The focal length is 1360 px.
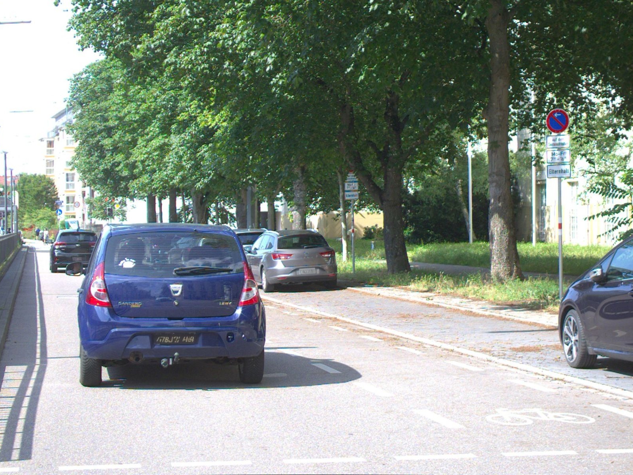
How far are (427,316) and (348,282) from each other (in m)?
11.5

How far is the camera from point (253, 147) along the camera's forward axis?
115 feet

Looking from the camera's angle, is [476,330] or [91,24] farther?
[91,24]

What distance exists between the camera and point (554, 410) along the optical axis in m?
10.9

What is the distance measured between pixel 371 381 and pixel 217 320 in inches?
79.7

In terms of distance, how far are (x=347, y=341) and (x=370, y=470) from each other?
9.66m

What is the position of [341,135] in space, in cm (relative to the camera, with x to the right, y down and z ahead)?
(67, -271, 3625)

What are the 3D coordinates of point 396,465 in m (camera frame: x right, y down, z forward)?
(0.49, 1.40, 8.41)

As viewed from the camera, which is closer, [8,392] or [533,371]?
[8,392]

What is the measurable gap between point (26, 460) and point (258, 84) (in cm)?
2646

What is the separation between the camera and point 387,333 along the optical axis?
19.5 meters

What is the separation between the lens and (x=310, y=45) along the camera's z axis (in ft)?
92.0

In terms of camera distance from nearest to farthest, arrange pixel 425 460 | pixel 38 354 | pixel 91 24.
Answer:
pixel 425 460, pixel 38 354, pixel 91 24

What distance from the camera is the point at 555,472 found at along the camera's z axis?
323 inches

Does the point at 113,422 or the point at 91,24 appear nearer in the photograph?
the point at 113,422

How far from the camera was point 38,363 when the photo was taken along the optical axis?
47.6 feet

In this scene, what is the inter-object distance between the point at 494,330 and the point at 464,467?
10944 millimetres

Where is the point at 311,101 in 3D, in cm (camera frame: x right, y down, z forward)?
(-13, -327, 3280)

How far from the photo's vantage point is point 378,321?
70.5 ft

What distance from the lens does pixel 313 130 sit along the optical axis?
34.7m

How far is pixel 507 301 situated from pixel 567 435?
15313mm

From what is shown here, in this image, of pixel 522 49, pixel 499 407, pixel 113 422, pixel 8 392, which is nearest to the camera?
pixel 113 422

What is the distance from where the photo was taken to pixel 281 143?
34.9 meters
